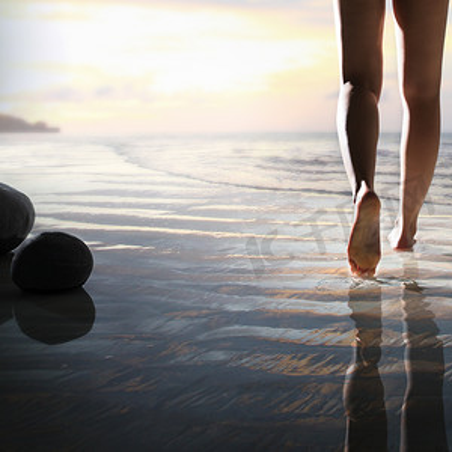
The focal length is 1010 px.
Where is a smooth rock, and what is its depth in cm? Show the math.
Position in the image: (51, 262)
Edges: (12, 270), (92, 258)
Span in pixels = sqrt((92 - 12)^2 + (270 - 258)^2) = 81 px
True span: about 19.0 cm
Depth = focal length * true span / span in pixels = 1010 * 19.0 / 81 = 236.9 cm
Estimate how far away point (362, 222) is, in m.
2.366
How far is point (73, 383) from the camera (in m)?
1.802
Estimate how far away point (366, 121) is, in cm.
248.6
